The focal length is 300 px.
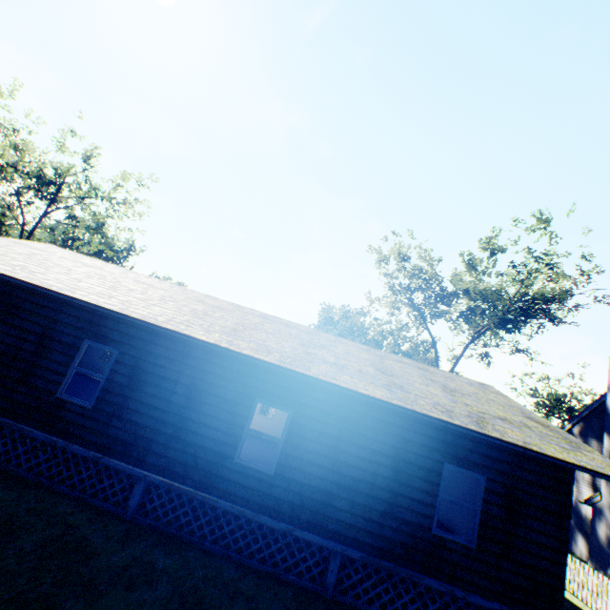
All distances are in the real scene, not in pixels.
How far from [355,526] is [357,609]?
5.30 ft

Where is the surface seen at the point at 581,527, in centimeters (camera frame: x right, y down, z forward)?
(1704, 1369, 1877)

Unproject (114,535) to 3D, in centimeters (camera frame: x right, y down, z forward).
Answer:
(-411, 498, 660)

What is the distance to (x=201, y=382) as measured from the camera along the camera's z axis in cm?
811

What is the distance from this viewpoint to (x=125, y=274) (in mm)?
12664

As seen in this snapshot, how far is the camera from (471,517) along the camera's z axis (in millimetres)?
10500

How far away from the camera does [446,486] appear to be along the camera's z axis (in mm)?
12586

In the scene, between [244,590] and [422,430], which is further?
[422,430]

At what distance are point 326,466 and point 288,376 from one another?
240 centimetres

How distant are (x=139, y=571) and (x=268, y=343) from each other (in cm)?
529

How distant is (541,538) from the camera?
23.6 feet

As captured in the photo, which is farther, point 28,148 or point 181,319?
point 28,148

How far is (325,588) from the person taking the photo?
6.92 meters

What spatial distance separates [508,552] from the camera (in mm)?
7117

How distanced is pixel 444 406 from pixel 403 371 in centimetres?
280

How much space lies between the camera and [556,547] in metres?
7.14

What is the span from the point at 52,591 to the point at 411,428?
7479 mm

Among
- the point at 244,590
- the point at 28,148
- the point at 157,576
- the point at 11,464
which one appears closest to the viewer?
the point at 157,576

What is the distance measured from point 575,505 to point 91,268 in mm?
30363

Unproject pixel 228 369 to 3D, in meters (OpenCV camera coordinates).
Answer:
(-2.06, 1.73, 8.20)

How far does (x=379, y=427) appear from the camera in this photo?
783 centimetres

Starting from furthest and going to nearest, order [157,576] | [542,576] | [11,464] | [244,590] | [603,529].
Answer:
1. [603,529]
2. [11,464]
3. [542,576]
4. [244,590]
5. [157,576]

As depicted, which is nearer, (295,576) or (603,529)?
(295,576)
